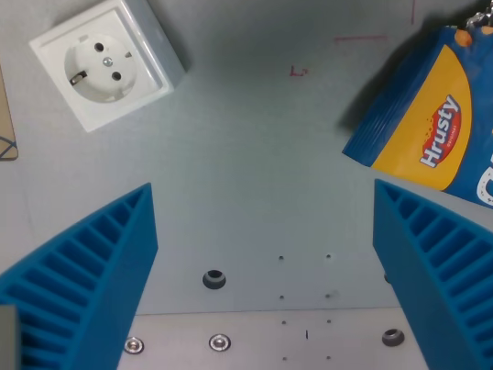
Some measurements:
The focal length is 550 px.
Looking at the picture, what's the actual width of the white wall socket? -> About 7.0 cm
